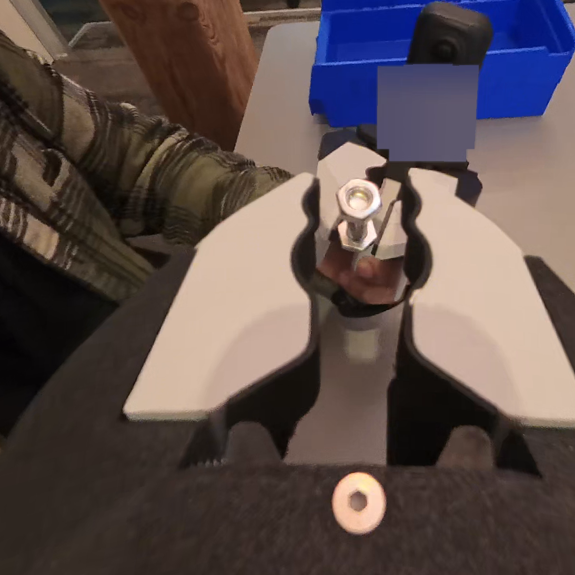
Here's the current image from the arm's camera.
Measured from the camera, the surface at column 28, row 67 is 34.8 centimetres away.
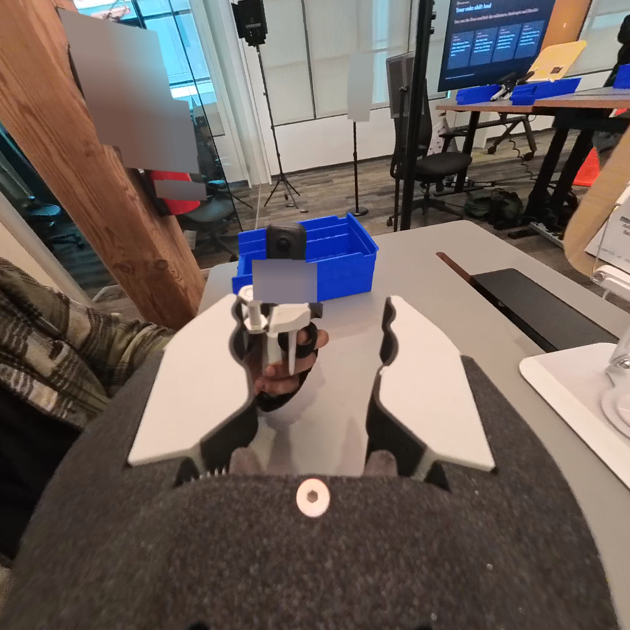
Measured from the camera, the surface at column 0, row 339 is 25.1 centimetres away.
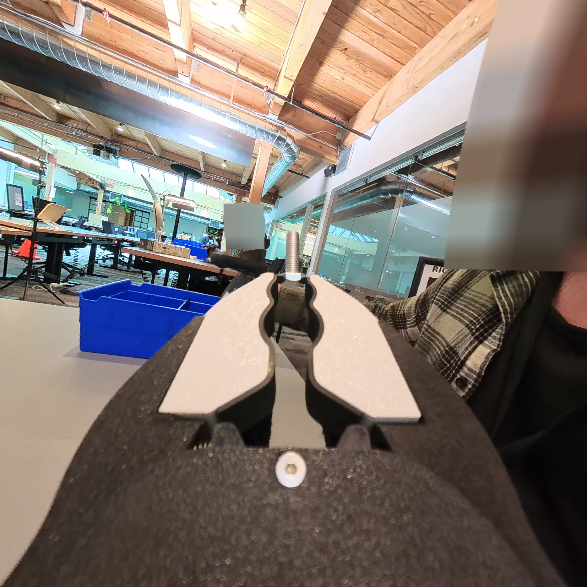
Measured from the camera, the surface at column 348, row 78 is 313.3 centimetres away.
